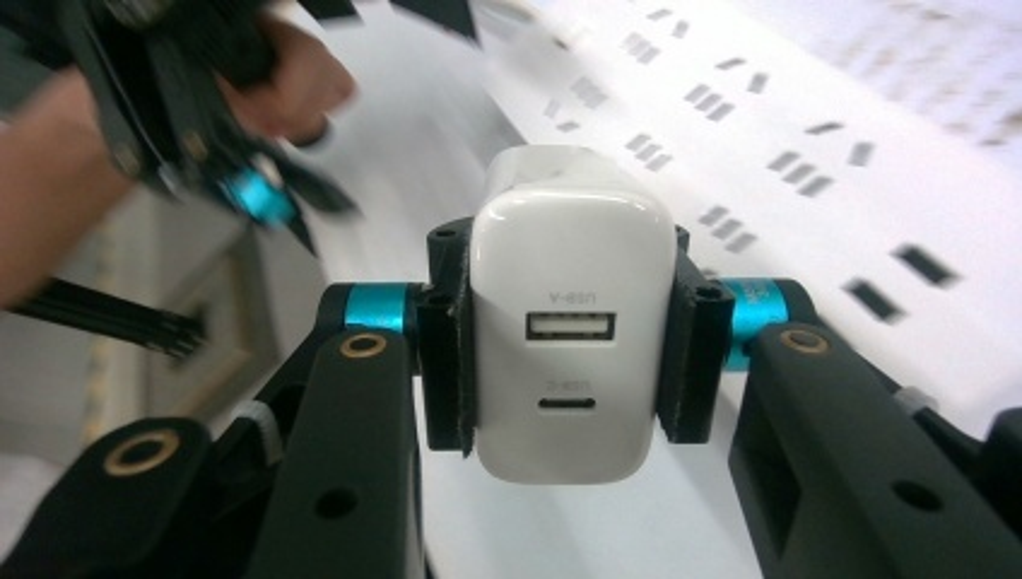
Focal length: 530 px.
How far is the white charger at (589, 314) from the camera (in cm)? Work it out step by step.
True size ≈ 3.3 cm
Edge pixels: (476, 314), (666, 314)
Size in the image = 666 - 476 = 190 px
Distance from the camera = focal length · true size / size in the image = 530 · 3.3 / 190 = 9.2 cm
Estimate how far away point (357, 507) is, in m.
0.050
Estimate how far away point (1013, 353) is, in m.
0.112
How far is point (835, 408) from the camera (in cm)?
6.2
